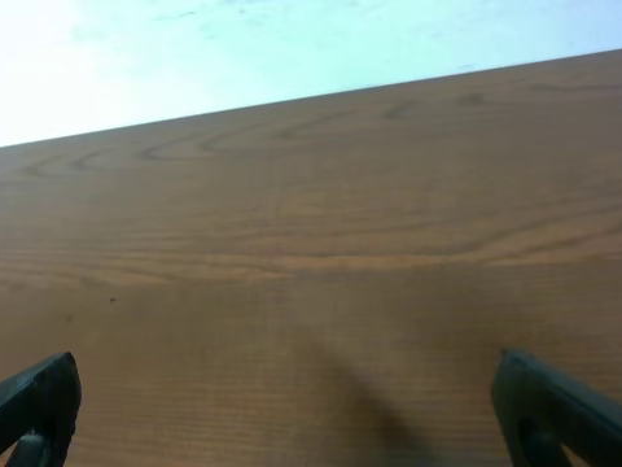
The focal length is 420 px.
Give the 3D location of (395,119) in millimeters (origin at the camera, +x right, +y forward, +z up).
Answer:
(99, 503, 134)

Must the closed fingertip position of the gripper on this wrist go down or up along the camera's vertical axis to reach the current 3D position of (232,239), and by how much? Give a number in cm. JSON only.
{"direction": "up", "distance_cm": 2.9}

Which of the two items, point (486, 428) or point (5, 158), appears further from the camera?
point (5, 158)

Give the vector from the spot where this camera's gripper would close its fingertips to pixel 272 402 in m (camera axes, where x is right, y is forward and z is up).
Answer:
(-0.017, 0.162, -0.069)

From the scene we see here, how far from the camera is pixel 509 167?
0.39m

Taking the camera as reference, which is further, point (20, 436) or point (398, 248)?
point (398, 248)

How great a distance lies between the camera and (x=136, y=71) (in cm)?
59.7

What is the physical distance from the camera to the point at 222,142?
0.55 metres

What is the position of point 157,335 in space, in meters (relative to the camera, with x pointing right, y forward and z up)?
(-0.117, 0.313, -0.077)

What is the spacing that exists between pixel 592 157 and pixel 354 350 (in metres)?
0.28

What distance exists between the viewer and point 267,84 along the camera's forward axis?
592 mm

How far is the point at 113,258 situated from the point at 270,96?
1.089 ft

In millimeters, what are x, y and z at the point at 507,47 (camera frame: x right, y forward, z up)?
(244, 538, 233)

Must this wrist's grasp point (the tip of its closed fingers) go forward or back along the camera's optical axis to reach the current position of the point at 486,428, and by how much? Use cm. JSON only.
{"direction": "forward", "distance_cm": 13.2}

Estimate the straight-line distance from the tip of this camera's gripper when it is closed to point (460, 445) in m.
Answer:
0.17

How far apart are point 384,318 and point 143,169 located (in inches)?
15.11

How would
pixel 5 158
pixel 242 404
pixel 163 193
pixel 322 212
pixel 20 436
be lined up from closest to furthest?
1. pixel 20 436
2. pixel 242 404
3. pixel 322 212
4. pixel 163 193
5. pixel 5 158

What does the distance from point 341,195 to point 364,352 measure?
6.88 inches

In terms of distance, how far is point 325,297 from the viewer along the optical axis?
1.032 ft

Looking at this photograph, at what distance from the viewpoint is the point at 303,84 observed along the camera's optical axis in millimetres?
588

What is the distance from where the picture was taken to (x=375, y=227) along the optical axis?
0.36m

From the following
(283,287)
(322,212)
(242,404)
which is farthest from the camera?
(322,212)

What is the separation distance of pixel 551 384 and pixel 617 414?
0.40 inches

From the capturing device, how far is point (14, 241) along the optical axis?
1.483 feet

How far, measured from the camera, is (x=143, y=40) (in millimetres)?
567

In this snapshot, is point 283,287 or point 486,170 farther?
point 486,170

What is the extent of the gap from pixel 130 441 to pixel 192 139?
413 mm
